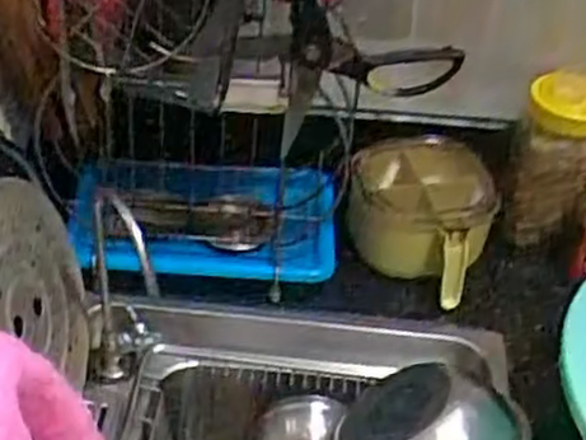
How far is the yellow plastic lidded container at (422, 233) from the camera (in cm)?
93.0
